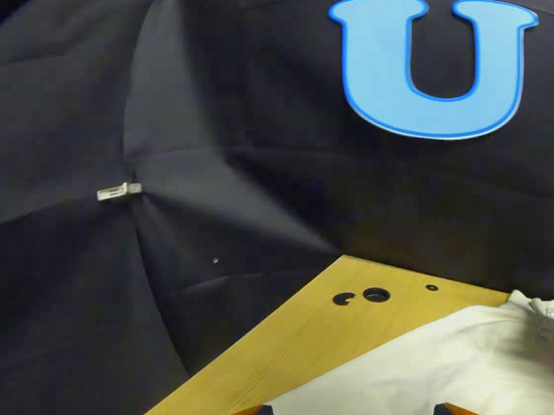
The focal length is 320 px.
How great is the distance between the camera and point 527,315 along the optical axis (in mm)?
420

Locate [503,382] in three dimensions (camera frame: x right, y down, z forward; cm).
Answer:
(30.1, 26.1, 28.0)

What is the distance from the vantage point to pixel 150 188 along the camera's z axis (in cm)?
70.3

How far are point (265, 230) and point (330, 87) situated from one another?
38.6 centimetres

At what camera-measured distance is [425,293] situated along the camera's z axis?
1.820 ft

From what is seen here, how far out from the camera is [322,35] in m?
0.51

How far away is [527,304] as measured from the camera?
45.7 cm

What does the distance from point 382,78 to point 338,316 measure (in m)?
0.48

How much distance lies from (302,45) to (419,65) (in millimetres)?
223

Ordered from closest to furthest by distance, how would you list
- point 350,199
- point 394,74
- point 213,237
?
point 394,74, point 350,199, point 213,237

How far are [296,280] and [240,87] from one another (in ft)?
1.75

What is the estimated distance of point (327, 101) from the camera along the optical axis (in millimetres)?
557

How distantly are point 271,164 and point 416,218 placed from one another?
334mm

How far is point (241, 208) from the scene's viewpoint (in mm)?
730

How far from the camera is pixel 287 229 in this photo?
73.1 centimetres

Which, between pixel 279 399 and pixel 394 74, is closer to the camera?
pixel 279 399

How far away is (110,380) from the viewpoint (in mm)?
599

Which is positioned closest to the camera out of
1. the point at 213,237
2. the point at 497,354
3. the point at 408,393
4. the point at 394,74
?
the point at 408,393

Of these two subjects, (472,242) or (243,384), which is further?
(472,242)

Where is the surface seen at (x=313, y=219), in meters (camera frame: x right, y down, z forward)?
(0.082, 0.031, 0.711)

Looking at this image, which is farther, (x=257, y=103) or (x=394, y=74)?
(x=257, y=103)

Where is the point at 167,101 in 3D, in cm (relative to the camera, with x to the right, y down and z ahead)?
(-26.5, -28.8, 67.6)

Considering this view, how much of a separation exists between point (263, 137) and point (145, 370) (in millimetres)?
687
